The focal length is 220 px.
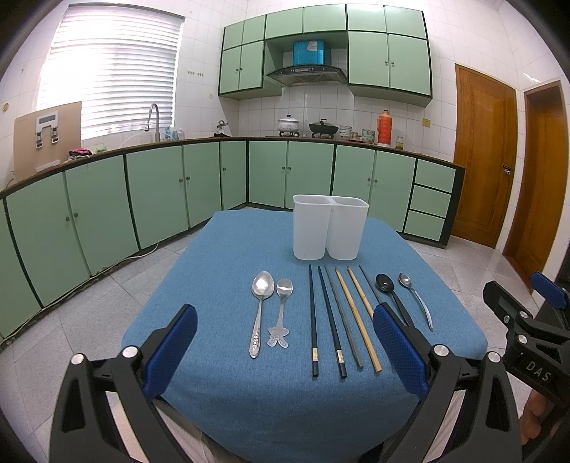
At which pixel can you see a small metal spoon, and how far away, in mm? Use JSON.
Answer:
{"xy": [281, 310], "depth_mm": 314}

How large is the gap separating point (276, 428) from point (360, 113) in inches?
99.11

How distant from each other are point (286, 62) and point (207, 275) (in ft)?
9.111

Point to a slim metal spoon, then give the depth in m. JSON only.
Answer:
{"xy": [405, 278], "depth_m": 0.379}

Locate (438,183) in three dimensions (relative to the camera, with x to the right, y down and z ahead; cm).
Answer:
(128.3, -50.1, 145.5)

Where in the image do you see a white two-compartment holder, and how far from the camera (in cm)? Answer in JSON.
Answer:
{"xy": [329, 232], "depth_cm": 43.3}

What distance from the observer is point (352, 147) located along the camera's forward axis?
1.687 metres

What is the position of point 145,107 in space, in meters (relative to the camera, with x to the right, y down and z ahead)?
(-1.268, -1.223, 1.387)

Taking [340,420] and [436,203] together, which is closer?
[340,420]

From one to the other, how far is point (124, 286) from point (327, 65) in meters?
2.375

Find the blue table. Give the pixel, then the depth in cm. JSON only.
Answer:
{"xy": [221, 256], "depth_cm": 44.0}

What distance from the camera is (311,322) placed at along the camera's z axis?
29.2 cm

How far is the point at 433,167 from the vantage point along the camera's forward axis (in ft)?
4.683

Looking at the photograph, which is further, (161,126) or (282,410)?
(161,126)

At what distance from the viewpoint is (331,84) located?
1.934m

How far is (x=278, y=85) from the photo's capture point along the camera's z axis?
2.087m

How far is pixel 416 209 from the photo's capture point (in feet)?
5.358

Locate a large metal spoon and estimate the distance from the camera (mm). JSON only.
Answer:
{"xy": [259, 313], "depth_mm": 302}

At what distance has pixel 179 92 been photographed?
5.380 ft

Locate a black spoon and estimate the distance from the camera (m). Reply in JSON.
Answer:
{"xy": [392, 297], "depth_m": 0.343}

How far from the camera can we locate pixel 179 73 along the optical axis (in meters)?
1.527

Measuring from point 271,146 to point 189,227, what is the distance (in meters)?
1.103

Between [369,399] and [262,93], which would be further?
[262,93]
